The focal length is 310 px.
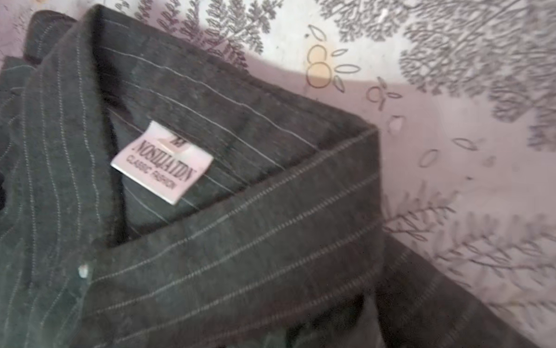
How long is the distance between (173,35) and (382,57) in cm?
9.7

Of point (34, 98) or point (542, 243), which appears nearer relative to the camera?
point (542, 243)

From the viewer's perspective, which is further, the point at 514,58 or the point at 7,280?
the point at 7,280

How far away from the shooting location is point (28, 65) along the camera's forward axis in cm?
20.6

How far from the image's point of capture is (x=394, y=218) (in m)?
0.111

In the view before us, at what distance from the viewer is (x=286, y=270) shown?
10.7 centimetres

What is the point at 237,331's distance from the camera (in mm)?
112

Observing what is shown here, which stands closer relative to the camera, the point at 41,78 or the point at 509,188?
the point at 509,188

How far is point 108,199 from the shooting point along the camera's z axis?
153mm

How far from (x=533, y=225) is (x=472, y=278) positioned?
24 mm

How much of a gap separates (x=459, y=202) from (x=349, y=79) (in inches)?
2.31

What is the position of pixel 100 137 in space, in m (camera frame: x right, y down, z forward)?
(-0.082, -0.016, 0.159)

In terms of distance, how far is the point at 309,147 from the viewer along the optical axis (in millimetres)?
116

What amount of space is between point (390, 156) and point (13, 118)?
21.2 cm

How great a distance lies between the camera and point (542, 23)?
8.8cm

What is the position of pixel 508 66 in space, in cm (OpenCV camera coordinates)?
(7.4, -3.2, 9.3)

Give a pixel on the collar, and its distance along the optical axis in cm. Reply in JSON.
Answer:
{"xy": [240, 242], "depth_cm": 11.6}

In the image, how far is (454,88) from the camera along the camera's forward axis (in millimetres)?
101
